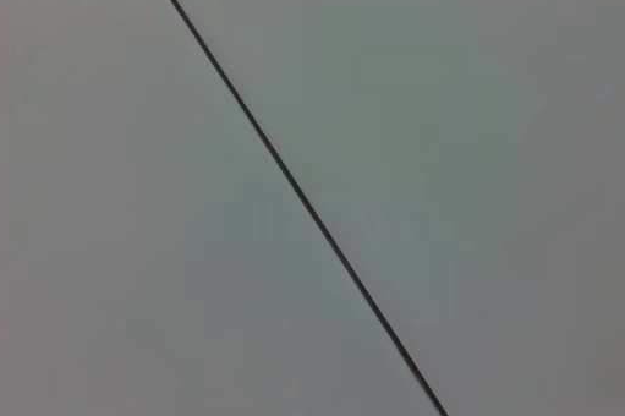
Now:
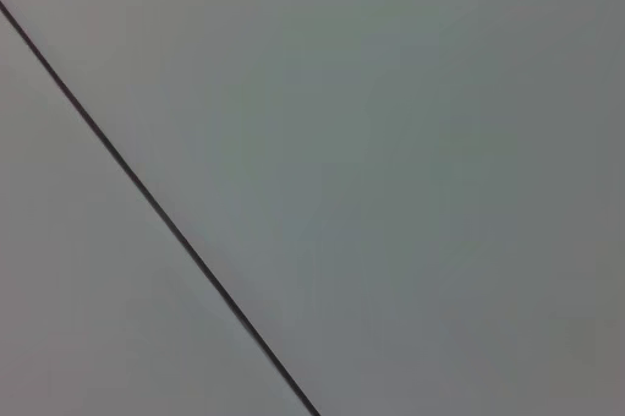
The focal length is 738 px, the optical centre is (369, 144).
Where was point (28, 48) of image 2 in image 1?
[236, 101]
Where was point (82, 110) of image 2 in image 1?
[279, 160]
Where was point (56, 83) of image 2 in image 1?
[258, 134]
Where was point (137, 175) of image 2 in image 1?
[325, 224]
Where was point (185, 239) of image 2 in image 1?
[366, 288]
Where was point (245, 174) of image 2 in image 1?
[425, 231]
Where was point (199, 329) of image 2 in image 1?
[375, 377]
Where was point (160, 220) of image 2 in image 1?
[344, 269]
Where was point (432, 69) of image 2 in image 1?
[617, 140]
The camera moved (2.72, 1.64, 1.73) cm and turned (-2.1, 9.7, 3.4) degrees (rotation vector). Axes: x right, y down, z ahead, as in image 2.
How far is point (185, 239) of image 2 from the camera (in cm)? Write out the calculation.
Match in image 1: (366, 288)
Lens distortion: small
With the camera's turn undone = (366, 288) rotated by (2.1, -9.7, -3.4) degrees = (248, 266)
Disparity in x = 248 - 185 = 63 px
Pixels from centre = 248 - 369 = -121 px
Depth = (focal length × move right - pixels from centre × move ahead) / disparity = (738 × 2.72 - (-121) × 1.73) / 63 = (2007.36 - (-209.33)) / 63 = 2216.69 / 63 = 35.2 cm
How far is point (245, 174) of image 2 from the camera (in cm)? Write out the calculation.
Match in image 1: (425, 231)
Lens distortion: small
With the camera's turn undone = (425, 231) rotated by (2.1, -9.7, -3.4) degrees = (304, 204)
Disparity in x = 304 - 245 = 59 px
Pixels from centre = 304 - 369 = -65 px
Depth = (focal length × move right - pixels from centre × move ahead) / disparity = (738 × 2.72 - (-65) × 1.73) / 59 = (2007.36 - (-112.45)) / 59 = 2119.81 / 59 = 35.9 cm
